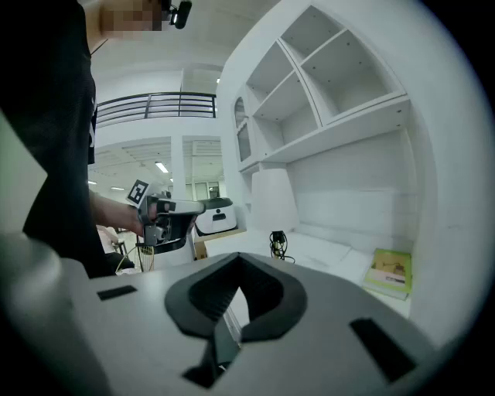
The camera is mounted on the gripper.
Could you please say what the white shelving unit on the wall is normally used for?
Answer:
Storing or displaying things
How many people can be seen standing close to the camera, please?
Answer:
There is one person standing close to the camera.
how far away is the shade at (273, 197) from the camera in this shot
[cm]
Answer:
31.6
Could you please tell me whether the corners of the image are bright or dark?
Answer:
The corners of the image are dark, as the wide-angle view fades to black there.
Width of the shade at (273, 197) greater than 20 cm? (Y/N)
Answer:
N.
